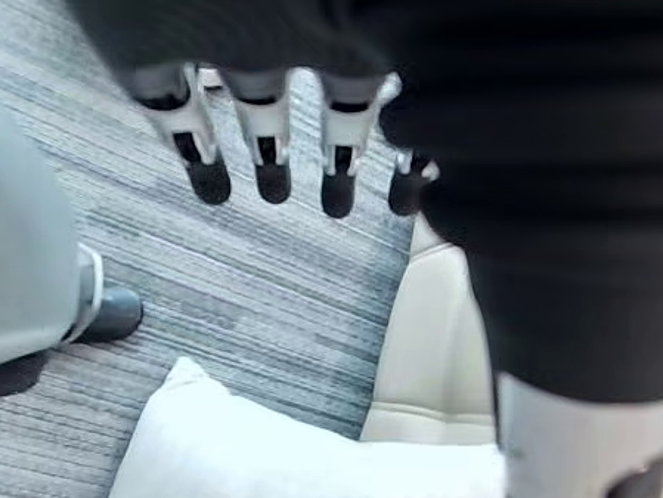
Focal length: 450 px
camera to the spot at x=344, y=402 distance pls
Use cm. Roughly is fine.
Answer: 55
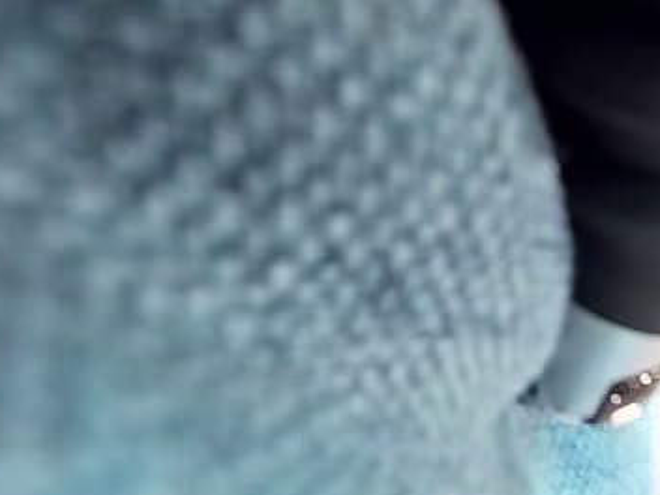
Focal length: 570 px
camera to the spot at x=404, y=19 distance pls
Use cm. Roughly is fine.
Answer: 5
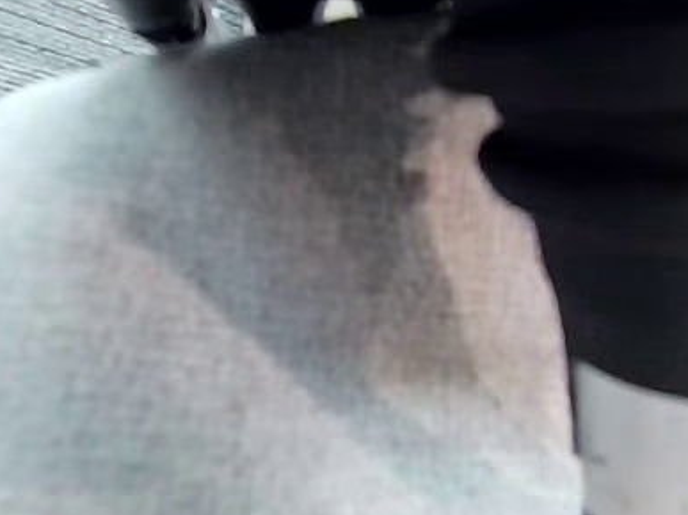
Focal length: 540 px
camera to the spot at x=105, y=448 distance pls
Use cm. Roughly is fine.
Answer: 9
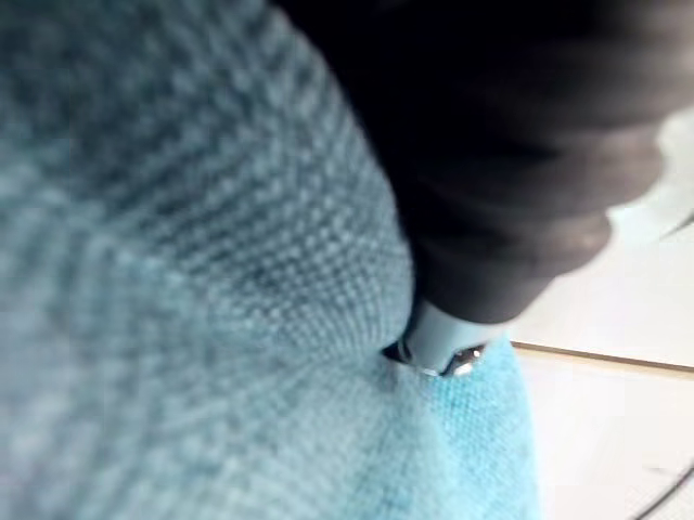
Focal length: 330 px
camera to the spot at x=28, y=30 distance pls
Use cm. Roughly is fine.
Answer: 4
